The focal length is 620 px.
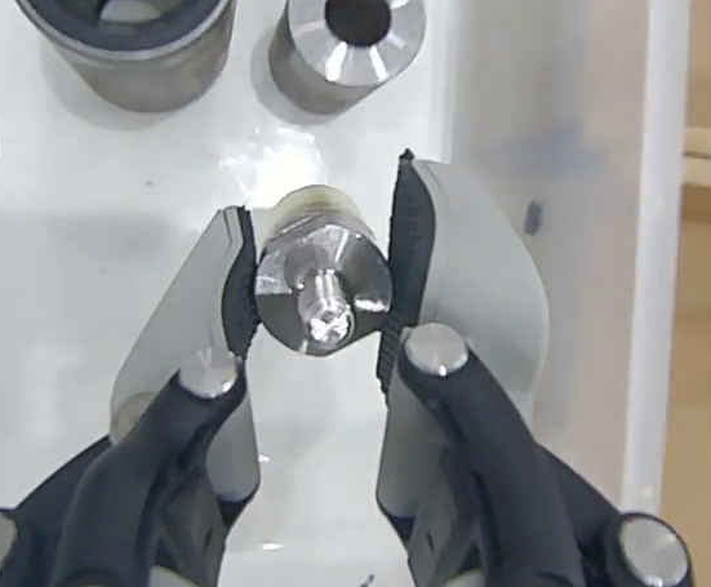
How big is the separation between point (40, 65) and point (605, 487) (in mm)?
199

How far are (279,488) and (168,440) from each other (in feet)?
0.497

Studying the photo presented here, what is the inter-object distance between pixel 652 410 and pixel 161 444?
4.12 inches

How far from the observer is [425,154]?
0.720 ft

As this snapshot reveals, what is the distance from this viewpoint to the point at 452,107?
0.714 ft

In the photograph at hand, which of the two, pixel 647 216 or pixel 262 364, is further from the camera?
pixel 262 364

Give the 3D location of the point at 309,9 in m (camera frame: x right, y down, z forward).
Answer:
(-0.013, -0.074, 0.155)

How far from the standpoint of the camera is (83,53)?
129mm

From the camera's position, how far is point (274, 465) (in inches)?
8.79

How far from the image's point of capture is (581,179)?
0.498 ft

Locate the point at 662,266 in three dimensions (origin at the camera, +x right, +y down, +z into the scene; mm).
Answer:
(66, -6, 133)

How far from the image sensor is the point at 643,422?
137mm

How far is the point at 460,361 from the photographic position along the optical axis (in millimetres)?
90

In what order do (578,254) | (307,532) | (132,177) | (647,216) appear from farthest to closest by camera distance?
1. (307,532)
2. (132,177)
3. (578,254)
4. (647,216)

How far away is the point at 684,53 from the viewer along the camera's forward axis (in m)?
0.127

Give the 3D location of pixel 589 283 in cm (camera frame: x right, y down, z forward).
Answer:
(5.5, -0.2, 14.9)

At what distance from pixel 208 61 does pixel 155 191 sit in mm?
55

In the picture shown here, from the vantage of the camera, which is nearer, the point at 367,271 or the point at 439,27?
the point at 367,271

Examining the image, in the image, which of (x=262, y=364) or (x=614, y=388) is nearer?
(x=614, y=388)

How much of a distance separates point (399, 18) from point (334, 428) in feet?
0.459

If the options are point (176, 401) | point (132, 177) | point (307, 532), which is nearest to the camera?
point (176, 401)

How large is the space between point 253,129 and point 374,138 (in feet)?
0.139

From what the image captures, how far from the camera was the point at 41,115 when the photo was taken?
0.190m
